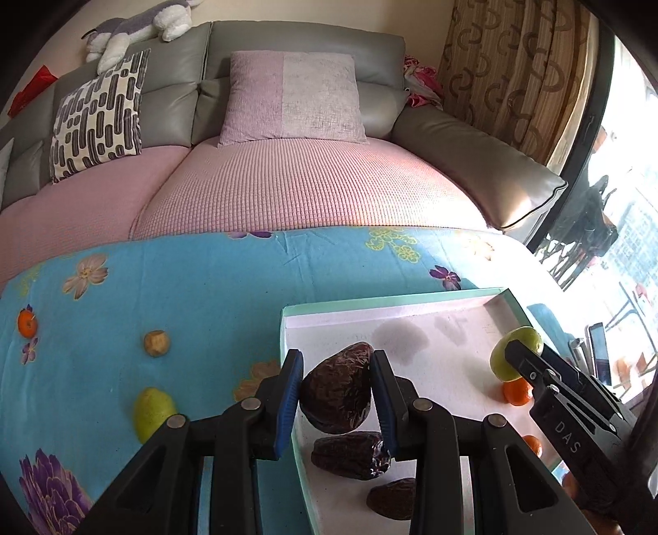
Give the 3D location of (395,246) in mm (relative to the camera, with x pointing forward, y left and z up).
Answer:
(339, -85, 61)

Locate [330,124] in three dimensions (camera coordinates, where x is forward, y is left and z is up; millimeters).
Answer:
(566, 8, 438)

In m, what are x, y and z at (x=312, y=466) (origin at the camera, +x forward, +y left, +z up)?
(0.154, 0.016, -0.129)

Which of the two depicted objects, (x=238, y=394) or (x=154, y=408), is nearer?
(x=154, y=408)

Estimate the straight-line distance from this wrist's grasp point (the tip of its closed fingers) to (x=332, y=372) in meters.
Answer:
0.032

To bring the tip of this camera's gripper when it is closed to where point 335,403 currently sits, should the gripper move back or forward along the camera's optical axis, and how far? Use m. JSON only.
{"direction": "back", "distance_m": 0.038}

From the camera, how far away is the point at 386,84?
0.723 meters

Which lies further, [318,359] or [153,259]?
[153,259]

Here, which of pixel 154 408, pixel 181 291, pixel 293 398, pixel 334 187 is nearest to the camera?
pixel 293 398

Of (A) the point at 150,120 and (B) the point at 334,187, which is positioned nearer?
(B) the point at 334,187

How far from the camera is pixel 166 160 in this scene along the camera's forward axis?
0.528 metres

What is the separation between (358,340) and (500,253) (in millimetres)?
343

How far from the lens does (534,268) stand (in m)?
0.385

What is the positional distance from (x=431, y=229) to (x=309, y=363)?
306 millimetres

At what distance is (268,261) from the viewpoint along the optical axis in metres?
0.282

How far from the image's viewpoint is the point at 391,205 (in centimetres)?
43.0

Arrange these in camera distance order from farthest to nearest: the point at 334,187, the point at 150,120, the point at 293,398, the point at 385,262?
the point at 150,120, the point at 334,187, the point at 385,262, the point at 293,398

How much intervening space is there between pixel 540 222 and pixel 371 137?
2.074ft

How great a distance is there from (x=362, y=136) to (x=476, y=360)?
0.643 m

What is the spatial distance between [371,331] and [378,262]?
0.337 ft

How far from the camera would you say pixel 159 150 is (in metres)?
0.543

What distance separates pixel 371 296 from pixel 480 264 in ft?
0.708

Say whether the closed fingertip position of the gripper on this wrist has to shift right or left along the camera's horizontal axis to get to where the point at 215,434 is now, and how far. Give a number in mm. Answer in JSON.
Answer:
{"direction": "left", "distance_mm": 37}

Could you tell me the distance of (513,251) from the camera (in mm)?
411

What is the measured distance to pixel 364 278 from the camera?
0.289 m

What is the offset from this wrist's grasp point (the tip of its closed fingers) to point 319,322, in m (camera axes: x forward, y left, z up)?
(0.102, 0.013, 0.005)

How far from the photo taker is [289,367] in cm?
10.0
